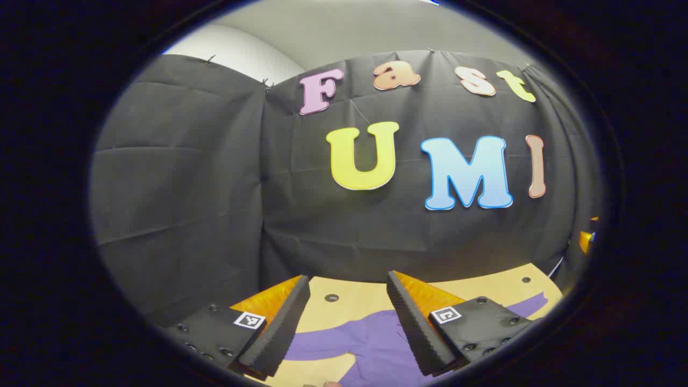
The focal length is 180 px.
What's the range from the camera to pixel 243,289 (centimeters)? 78.9 cm
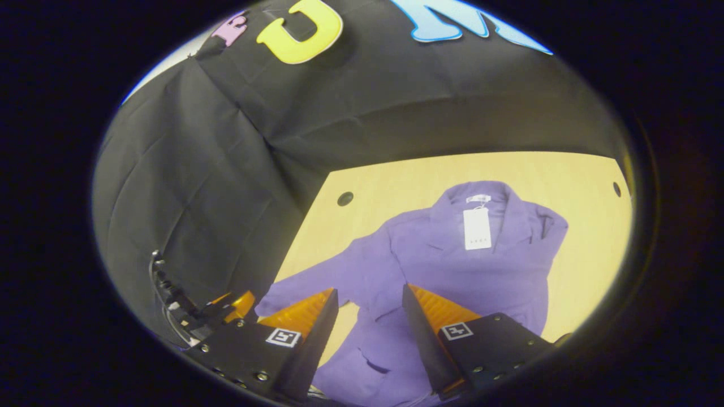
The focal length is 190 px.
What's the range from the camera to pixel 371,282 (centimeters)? 32.2 cm
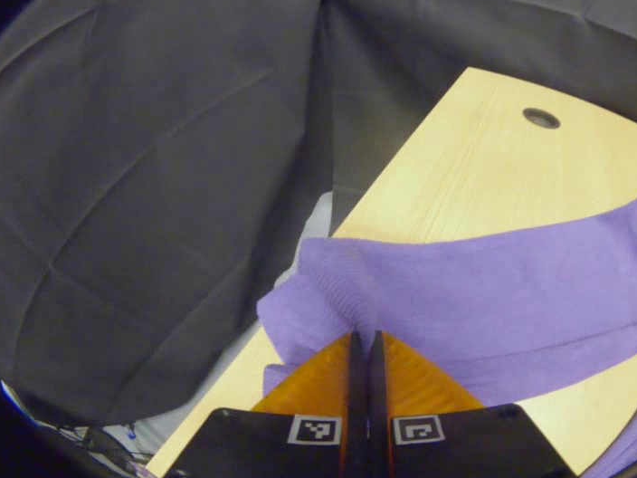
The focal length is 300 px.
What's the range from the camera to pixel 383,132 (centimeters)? 77.8 cm
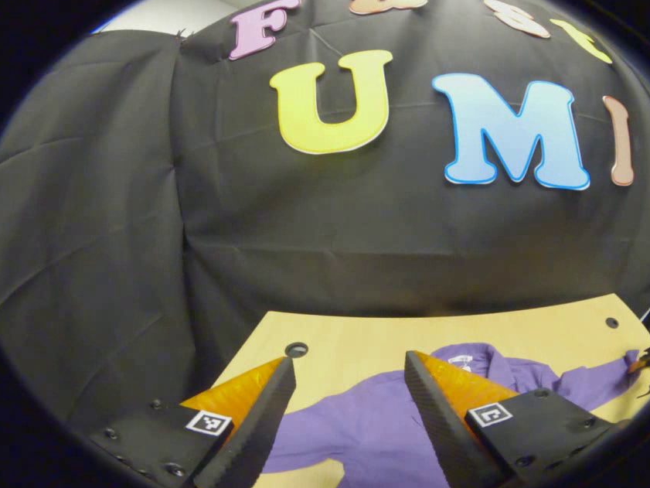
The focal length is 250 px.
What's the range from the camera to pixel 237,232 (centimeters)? 75.4 cm
